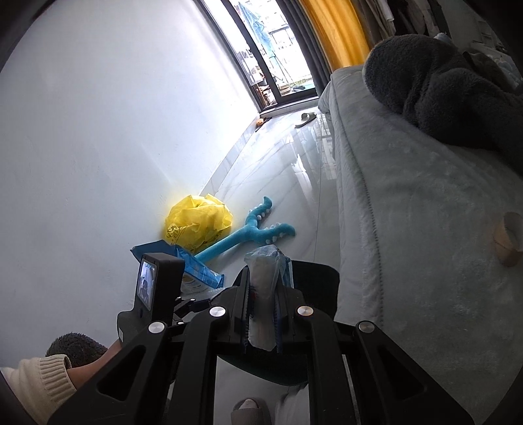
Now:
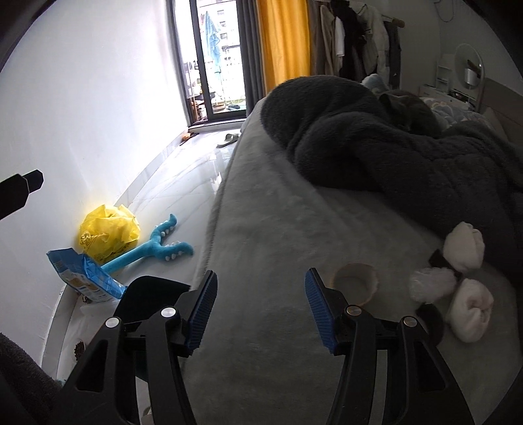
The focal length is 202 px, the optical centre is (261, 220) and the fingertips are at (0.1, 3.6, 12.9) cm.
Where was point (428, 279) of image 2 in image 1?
out of view
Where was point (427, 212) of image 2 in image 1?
out of view
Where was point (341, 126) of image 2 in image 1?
[457, 81]
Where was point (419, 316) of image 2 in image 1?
out of view
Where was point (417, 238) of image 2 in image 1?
out of view
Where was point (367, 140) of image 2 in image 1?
[481, 95]
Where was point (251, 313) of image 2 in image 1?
[447, 271]
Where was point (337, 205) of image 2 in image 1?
[468, 161]
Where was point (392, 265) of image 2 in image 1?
out of view
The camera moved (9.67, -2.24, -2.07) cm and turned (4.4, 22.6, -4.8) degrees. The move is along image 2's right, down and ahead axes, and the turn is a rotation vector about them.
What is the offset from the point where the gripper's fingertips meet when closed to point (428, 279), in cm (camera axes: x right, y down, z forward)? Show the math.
Same point in image 1: out of view, so can't triangulate
Estimated depth ≈ 13.8 cm
Right of the camera ≈ 16.1 cm
Down from the camera ≈ 5.6 cm
From the fingertips = (right, down, depth) - fingertips = (16.1, 5.6, 13.8) - (0.1, 3.6, 12.9) = (16.0, 2.0, 0.9) cm
Would the fingertips close on that exact spot? no
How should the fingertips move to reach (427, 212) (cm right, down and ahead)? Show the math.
Same point in image 1: out of view, so can't triangulate
Estimated depth ≈ 20.6 cm
Right of the camera ≈ 22.7 cm
Down from the camera ≈ -1.2 cm
From the fingertips = (right, down, depth) - fingertips = (22.7, -1.2, 20.6) - (0.1, 3.6, 12.9) = (22.6, -4.8, 7.7) cm
Would the fingertips close on that exact spot? no
